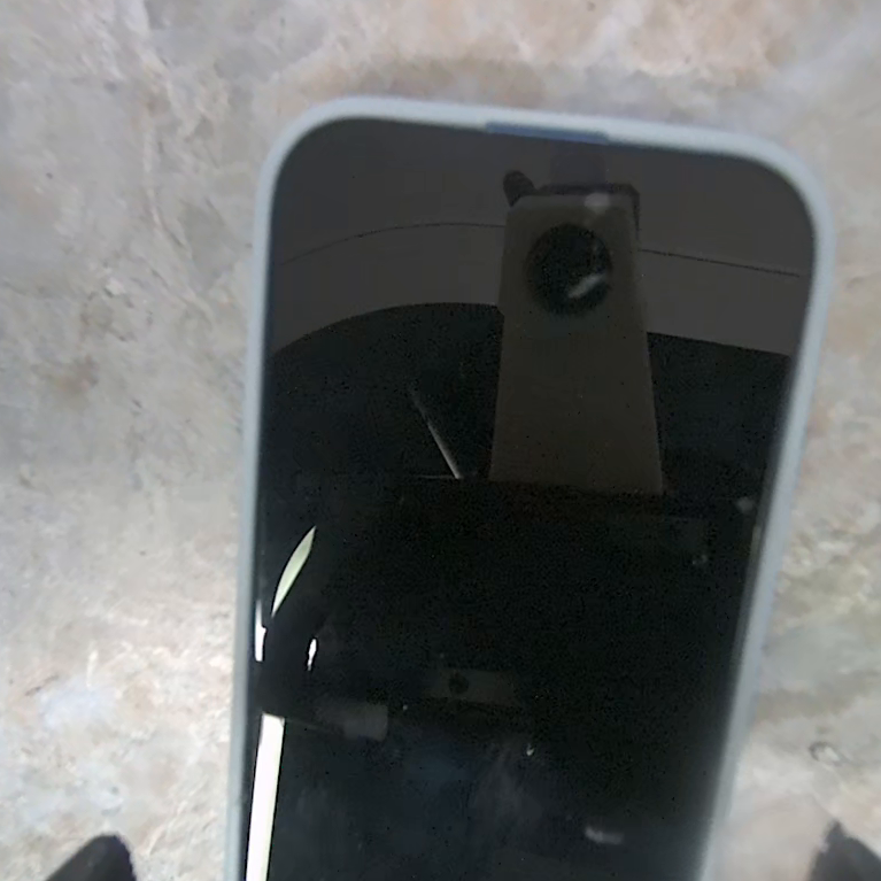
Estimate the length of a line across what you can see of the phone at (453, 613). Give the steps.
Real span ~ 7.9 cm
Edges: (239, 594), (759, 641)
Span in the image = sqrt((759 - 239)**2 + (641 - 594)**2) = 522 px
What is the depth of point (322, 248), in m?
0.104
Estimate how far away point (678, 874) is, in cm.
12.3
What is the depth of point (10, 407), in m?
0.123
